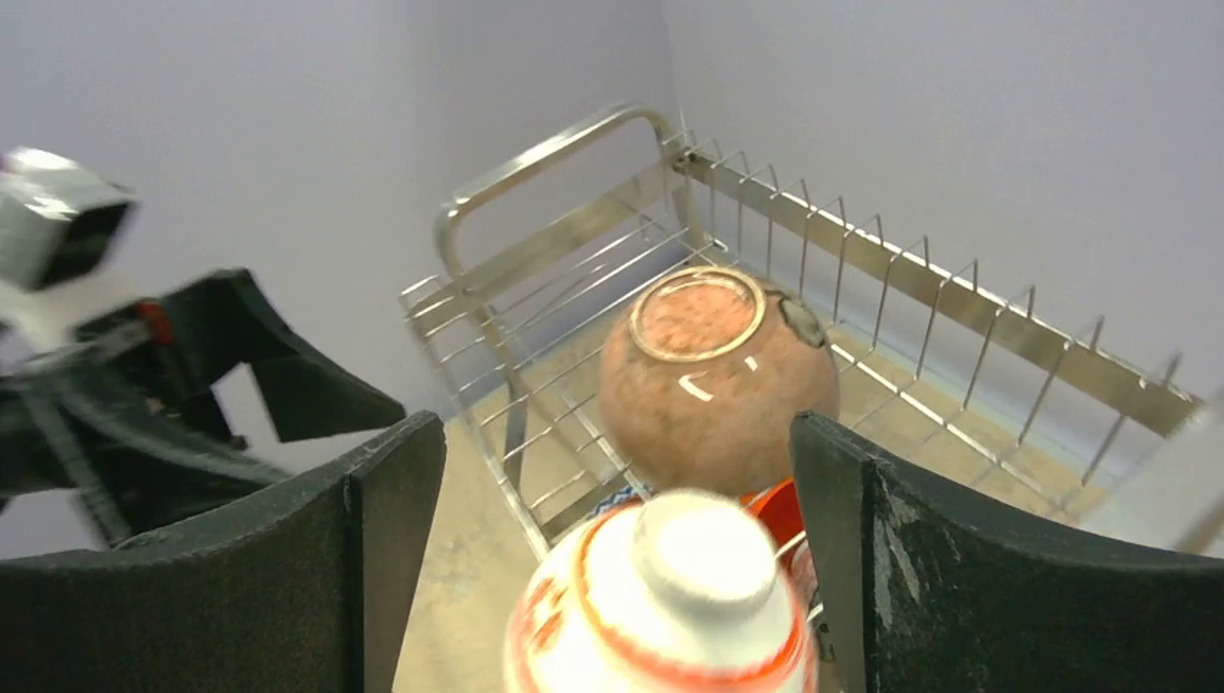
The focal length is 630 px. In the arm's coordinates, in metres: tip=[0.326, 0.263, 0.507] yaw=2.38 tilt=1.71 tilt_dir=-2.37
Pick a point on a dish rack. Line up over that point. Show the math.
Dish rack: at (495, 328)
Spot straight below the gripper: (675, 563)
Offset right in the image ≈ -0.142 m
Offset up in the image ≈ 0.264 m
Image right, in the arm's axes = (cos(yaw), sin(yaw)) = (cos(2.38), sin(2.38)) = (-0.724, 0.690)
Image up, in the arm's axes = (-sin(yaw), cos(yaw)) = (-0.690, -0.724)
Move = offset right * image right + offset up * image up = -0.142 * (-0.724, 0.690) + 0.264 * (-0.690, -0.724) = (-0.079, -0.289) m
Goal = tip + move = (0.326, 0.263) + (-0.079, -0.289) = (0.247, -0.026) m
Distance to move = sqrt((-0.079)^2 + (-0.289)^2) = 0.300 m
Lined up before moving (within 0.02 m)? 0.300 >= 0.02, so no
